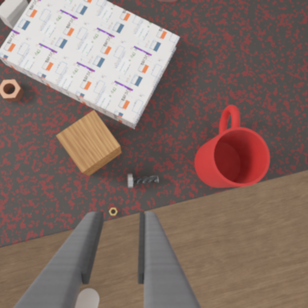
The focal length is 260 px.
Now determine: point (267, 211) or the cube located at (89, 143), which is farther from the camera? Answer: point (267, 211)
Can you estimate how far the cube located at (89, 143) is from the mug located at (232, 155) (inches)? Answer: 7.8
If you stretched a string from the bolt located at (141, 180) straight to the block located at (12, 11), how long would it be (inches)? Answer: 11.3
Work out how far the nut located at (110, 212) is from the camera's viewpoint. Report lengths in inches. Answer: 13.5
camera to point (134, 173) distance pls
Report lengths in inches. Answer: 14.1
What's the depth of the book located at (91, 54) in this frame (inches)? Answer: 13.7
